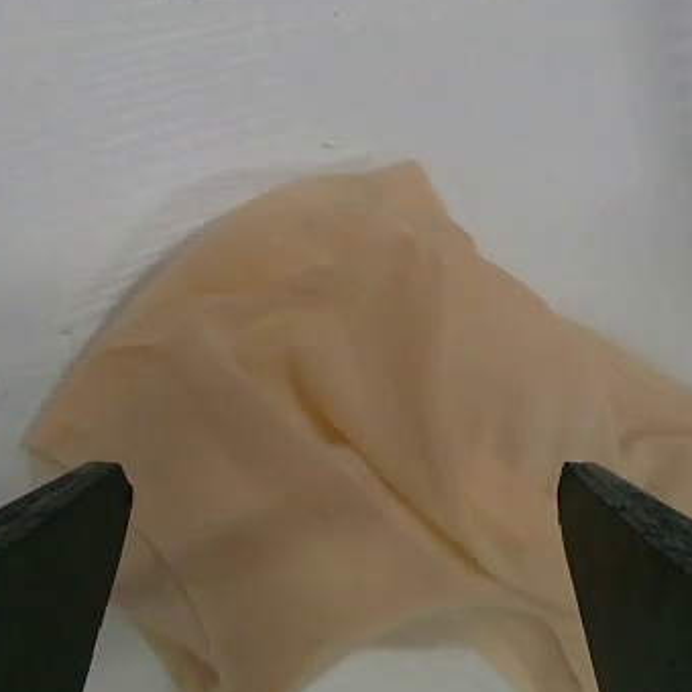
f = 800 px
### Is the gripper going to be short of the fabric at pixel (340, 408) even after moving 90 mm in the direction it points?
no

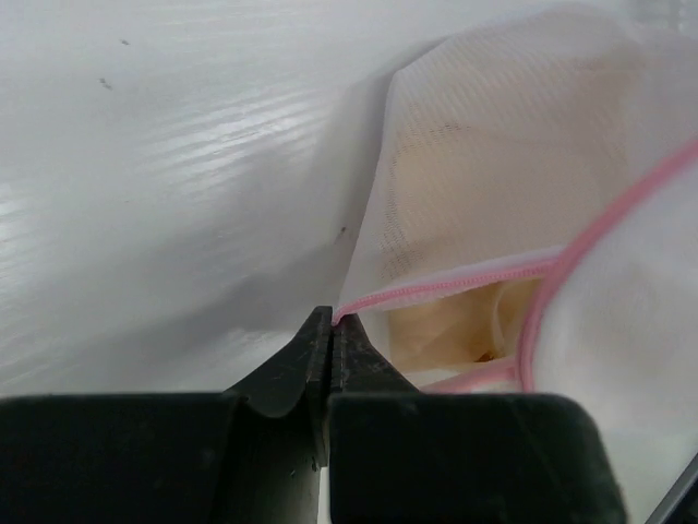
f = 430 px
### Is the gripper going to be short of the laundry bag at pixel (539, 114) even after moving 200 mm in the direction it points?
no

